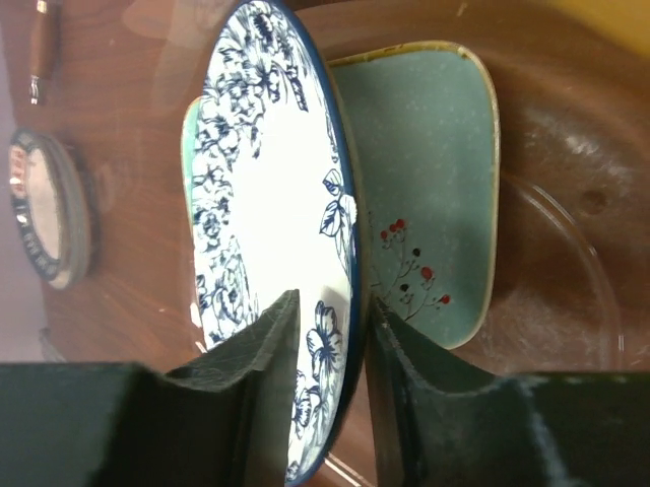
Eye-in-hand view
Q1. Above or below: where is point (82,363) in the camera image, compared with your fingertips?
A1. Below

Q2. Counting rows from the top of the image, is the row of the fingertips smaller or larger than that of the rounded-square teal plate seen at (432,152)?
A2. Larger

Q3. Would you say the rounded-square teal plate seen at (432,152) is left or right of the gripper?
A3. Right

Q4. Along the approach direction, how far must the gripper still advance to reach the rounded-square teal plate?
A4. 6.5 cm

